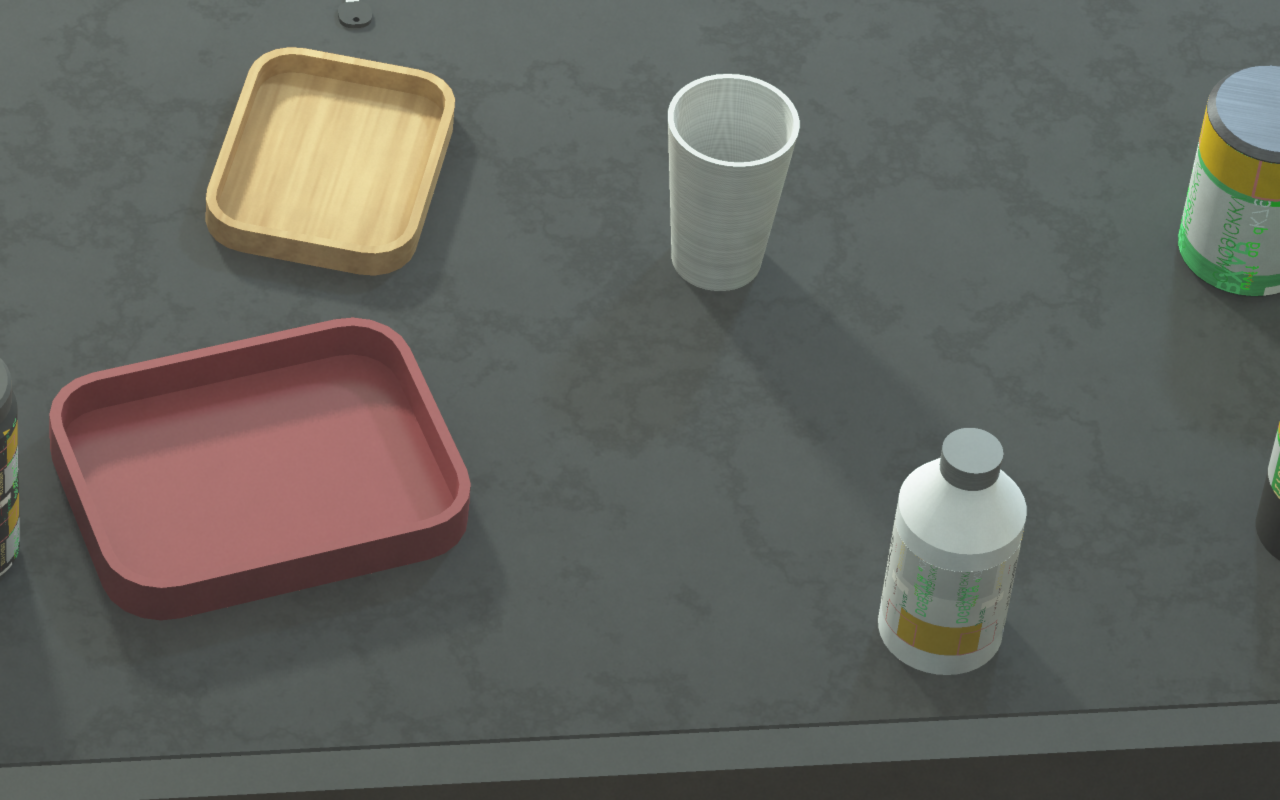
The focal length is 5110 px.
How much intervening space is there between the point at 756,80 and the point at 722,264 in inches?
3.96

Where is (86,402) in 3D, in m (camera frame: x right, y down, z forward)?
(-0.286, 0.001, 2.640)

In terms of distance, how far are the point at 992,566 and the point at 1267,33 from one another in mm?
526

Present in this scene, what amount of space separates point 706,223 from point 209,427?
0.935 feet

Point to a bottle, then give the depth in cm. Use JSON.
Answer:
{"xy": [953, 558], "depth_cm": 250.9}

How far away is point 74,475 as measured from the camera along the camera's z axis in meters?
2.586

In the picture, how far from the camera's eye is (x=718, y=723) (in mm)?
2541

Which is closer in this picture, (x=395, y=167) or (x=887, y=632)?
(x=887, y=632)

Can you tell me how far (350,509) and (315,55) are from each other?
1.055 ft

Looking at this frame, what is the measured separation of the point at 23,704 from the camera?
2.516 m

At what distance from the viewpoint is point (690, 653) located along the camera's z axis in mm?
2570

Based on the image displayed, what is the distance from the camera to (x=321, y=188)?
2769 mm

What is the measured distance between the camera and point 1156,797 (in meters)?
2.144

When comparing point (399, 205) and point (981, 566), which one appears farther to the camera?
point (399, 205)

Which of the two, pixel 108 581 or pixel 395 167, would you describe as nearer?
pixel 108 581

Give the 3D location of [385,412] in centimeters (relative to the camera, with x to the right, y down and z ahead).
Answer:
(-13.3, 0.7, 266.2)

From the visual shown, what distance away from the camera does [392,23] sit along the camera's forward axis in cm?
286.6

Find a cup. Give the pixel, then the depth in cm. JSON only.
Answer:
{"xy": [726, 176], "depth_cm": 266.7}

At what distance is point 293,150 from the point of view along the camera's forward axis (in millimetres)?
2788
